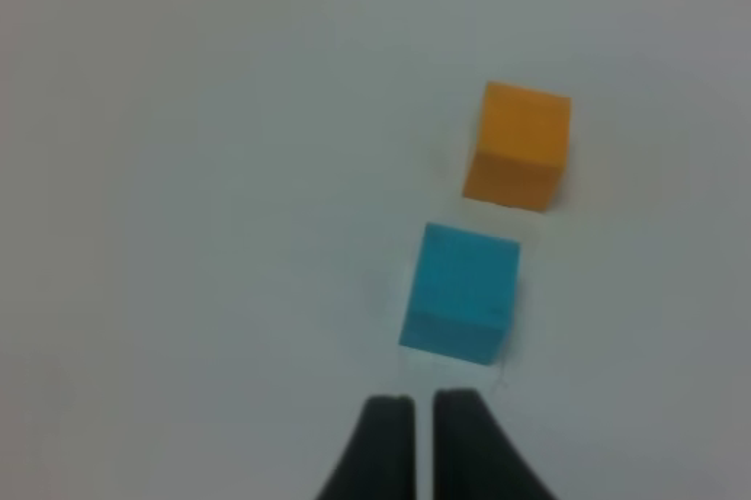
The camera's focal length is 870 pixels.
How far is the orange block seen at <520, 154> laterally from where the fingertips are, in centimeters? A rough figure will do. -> right 6 centimeters
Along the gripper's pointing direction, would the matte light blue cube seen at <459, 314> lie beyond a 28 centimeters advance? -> no
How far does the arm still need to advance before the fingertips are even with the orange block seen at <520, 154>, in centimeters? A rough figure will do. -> about 27 centimeters
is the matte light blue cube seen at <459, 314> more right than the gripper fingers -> yes
